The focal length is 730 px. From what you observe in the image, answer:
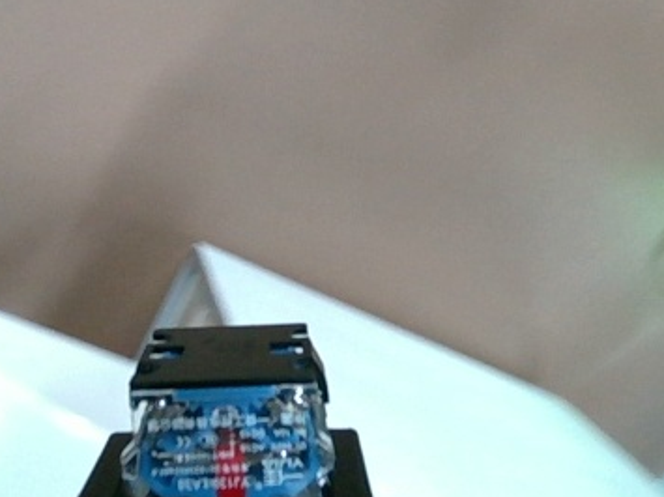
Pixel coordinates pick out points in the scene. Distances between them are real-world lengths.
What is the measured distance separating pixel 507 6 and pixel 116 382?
15.33 inches

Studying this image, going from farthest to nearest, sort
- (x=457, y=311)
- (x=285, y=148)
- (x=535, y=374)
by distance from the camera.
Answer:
(x=535, y=374), (x=457, y=311), (x=285, y=148)

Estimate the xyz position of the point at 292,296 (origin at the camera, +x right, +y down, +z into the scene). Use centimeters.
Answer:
(-2.9, 3.4, 52.4)

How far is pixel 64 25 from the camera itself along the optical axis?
0.445 meters

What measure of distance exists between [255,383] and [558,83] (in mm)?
501

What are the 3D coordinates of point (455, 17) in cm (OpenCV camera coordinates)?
(8.9, -16.8, 52.4)

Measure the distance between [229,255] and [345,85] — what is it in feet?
0.493

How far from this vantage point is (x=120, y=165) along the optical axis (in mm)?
489

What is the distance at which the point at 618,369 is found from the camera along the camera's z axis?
69.9cm

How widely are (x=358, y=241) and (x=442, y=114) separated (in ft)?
0.381

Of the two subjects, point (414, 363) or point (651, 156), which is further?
point (651, 156)

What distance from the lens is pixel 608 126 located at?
0.598 metres

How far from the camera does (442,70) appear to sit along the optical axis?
1.758 feet

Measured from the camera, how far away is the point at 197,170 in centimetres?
50.7

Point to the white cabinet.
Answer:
(519, 447)

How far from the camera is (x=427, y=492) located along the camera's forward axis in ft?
1.151

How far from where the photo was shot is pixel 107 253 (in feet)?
1.671

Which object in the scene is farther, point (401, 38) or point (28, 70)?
point (401, 38)
